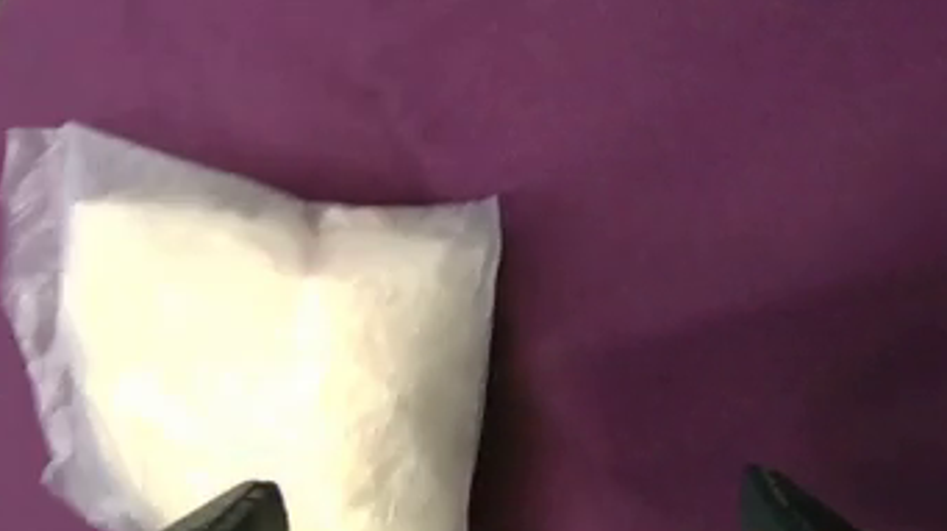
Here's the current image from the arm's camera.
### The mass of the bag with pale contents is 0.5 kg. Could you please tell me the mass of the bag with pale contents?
The bag with pale contents has a mass of 0.5 kg.

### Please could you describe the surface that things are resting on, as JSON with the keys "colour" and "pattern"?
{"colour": "purple", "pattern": "plain"}

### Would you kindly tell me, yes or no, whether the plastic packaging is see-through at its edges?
Yes, it is see-through.

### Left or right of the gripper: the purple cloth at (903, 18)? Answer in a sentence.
From the hand's current position, the purple cloth at (903, 18) is to the right.

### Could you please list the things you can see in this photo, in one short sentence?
A clear plastic bag with pale, cream-coloured contents, a purple surface, and two dark gripper tips at the bottom edge.

